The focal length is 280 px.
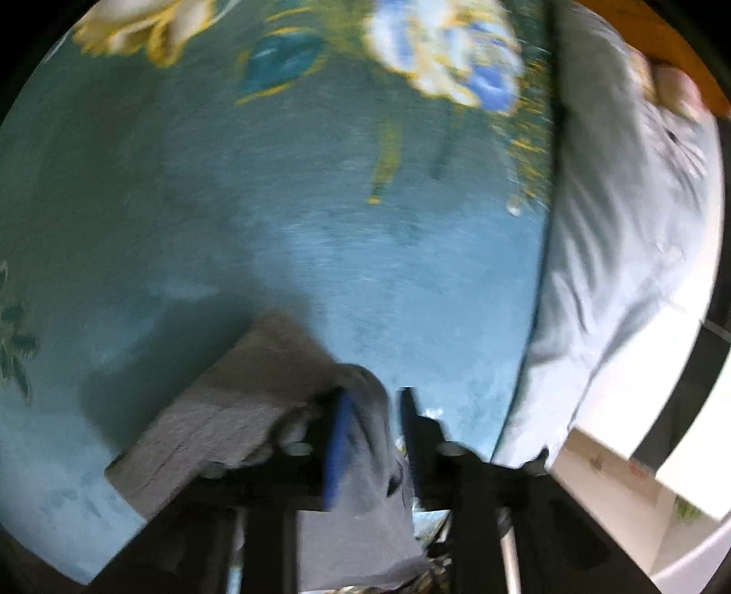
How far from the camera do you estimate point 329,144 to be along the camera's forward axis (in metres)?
0.13

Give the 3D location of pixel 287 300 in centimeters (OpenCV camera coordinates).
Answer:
(-4.2, -0.8, 14.7)

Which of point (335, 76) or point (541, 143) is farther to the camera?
point (541, 143)

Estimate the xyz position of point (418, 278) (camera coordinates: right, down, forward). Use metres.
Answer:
(0.036, -0.024, 0.190)

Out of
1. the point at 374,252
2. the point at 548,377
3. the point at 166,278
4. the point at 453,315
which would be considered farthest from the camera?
the point at 548,377

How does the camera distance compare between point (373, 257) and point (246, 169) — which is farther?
point (373, 257)

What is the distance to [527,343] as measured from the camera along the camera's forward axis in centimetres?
34.1

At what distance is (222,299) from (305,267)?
0.154ft

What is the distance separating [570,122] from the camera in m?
0.21

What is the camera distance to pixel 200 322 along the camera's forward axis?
0.12 m

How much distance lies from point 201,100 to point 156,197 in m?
0.05

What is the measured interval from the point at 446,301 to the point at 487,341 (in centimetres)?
9.5

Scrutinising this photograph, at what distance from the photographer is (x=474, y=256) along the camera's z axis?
21.6 cm

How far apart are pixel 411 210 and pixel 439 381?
6.20 inches

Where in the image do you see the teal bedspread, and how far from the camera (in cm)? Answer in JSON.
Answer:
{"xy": [273, 228], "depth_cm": 12.7}

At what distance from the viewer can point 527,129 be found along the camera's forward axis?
205 millimetres

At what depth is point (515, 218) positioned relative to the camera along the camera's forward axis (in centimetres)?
23.4

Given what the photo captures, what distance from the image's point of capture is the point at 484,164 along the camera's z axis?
0.621 feet
